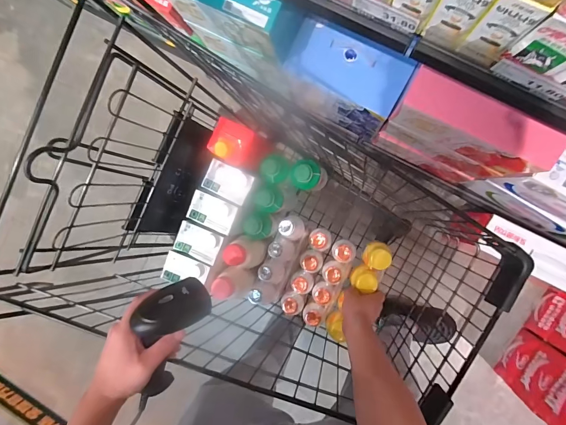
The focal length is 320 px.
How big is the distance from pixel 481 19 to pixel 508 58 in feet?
0.246

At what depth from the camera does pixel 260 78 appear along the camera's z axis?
89.7 centimetres

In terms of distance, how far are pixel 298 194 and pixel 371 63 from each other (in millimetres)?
330

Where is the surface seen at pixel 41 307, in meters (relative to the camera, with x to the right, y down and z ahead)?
(-0.343, 0.134, 0.448)

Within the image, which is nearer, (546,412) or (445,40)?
(445,40)

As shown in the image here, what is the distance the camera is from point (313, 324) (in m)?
0.667

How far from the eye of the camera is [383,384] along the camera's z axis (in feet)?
1.270

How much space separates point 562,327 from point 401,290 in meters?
0.665

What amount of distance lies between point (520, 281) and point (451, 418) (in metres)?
1.028

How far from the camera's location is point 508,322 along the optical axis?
116.8 centimetres

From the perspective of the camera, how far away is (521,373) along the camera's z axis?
1011 mm

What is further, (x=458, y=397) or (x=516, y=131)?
(x=458, y=397)

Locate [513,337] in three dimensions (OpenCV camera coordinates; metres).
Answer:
(0.822, 0.447, 1.129)

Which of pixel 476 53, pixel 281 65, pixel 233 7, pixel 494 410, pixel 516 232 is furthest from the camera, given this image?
pixel 494 410

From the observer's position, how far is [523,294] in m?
1.143

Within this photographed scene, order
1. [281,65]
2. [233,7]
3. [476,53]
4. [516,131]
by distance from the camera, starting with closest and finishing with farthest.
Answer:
[476,53] → [516,131] → [233,7] → [281,65]

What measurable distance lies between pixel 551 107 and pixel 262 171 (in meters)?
0.431

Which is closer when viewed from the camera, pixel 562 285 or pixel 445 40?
pixel 445 40

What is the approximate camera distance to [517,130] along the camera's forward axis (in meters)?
0.518

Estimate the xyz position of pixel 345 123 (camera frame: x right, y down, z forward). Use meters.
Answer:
(0.188, -0.269, 0.956)

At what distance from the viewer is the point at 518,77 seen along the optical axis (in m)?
0.398

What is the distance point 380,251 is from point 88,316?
0.522 metres

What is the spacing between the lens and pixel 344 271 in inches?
26.30
